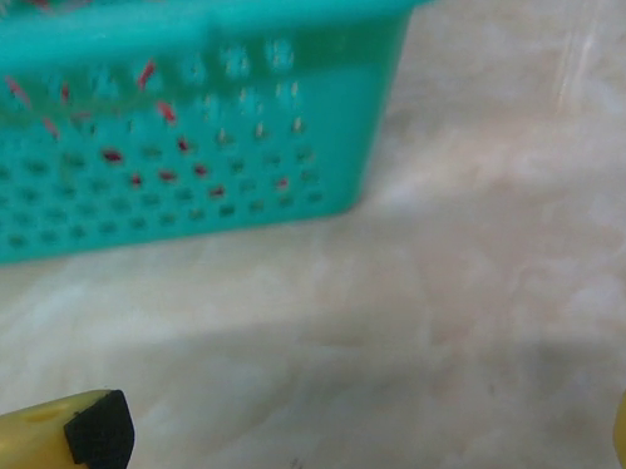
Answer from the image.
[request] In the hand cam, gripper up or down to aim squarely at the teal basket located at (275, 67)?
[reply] Up
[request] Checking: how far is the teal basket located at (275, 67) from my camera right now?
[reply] 11.9 cm
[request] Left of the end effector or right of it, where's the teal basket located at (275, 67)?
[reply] Left
